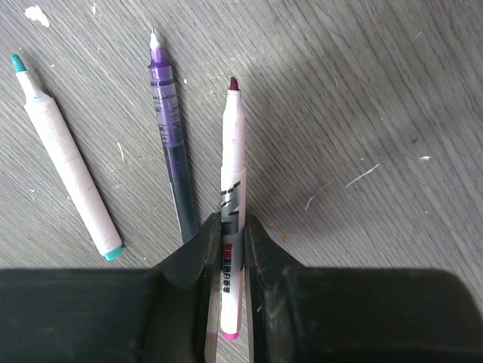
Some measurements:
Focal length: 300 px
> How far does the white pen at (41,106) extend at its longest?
11.1 cm
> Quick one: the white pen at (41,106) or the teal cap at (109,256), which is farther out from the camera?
the teal cap
